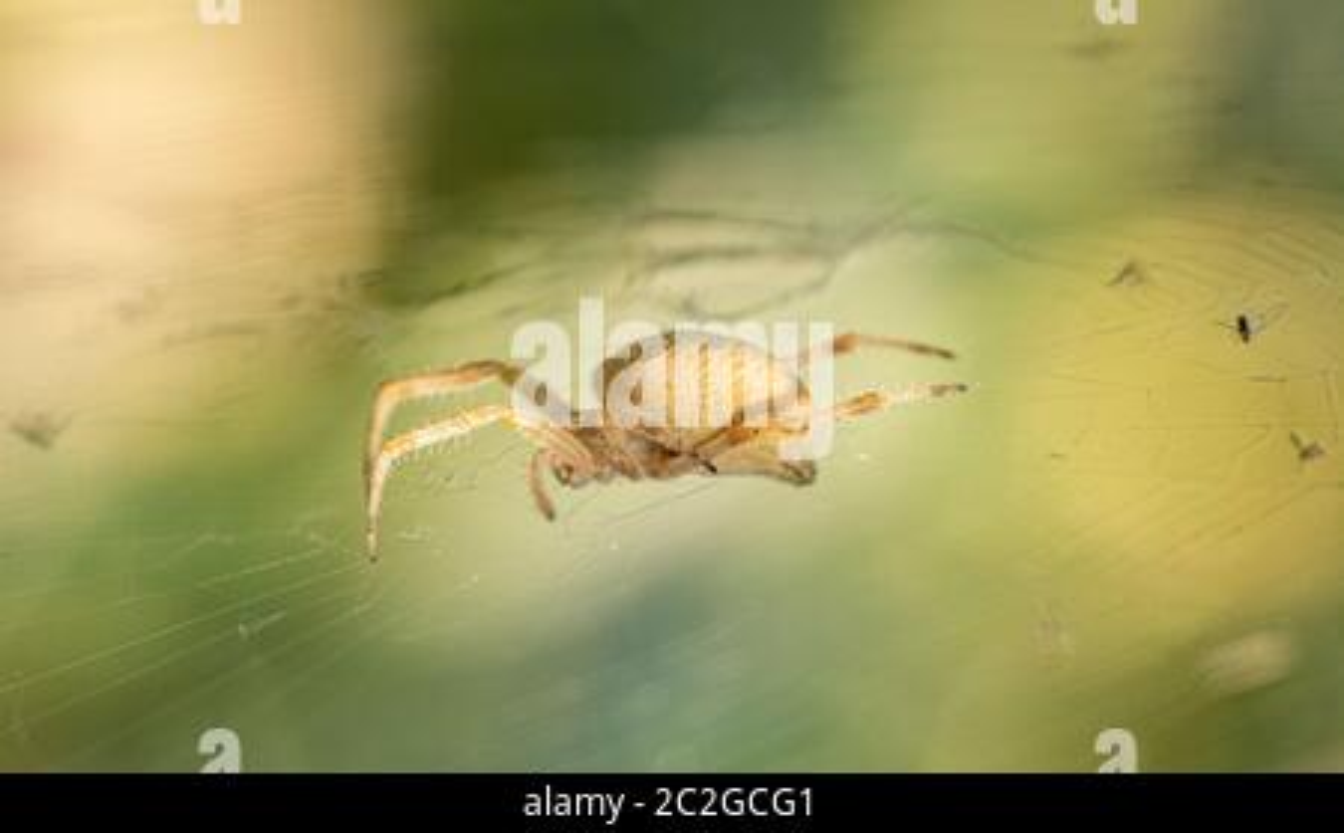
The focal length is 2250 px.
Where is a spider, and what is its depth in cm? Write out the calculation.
Pixel: (640, 440)
Opposite edges: (365, 452), (963, 386)
Size in pixels = sqrt((963 - 365)^2 + (452 - 386)^2) = 602 px
True size ≈ 3.0 cm
Depth = focal length * true size / size in pixels = 2250 * 3.0 / 602 = 11.2 cm
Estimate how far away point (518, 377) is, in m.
0.112
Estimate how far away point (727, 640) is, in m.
0.115
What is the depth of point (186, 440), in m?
0.114
